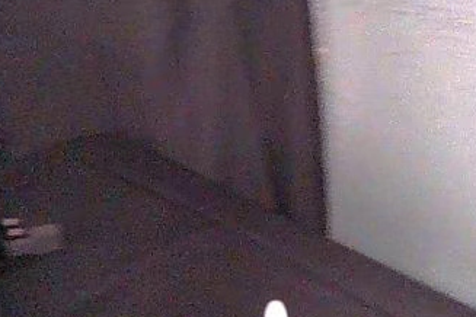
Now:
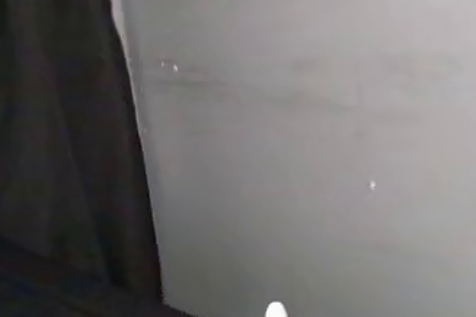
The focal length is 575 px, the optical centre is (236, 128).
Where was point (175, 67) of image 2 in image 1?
out of view
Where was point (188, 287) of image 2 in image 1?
[358, 224]
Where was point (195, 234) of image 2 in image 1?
[373, 169]
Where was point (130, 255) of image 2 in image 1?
[297, 185]
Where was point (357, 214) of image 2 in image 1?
out of view
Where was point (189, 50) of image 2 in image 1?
out of view
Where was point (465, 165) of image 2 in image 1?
out of view
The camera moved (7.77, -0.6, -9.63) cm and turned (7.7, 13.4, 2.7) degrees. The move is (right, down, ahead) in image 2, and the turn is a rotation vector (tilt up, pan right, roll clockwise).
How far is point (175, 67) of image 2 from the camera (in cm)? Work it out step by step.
In image 1: out of view, so can't triangulate
Depth by eye: about 90.6 cm
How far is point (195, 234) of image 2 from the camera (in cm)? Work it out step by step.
In image 1: (373, 169)
Lens distortion: small
With the camera's turn undone = (373, 169) rotated by (-7.7, -13.4, -2.7) degrees = (241, 243)
Disparity in x = 241 - 195 = 46 px
Pixels from centre = 241 - 236 = 5 px
Depth = (focal length * move right - pixels from centre * move ahead) / disparity = (575 * 7.77 - 5 * (-9.63)) / 46 = (4467.75 - (-48.15)) / 46 = 4515.9 / 46 = 98.2 cm
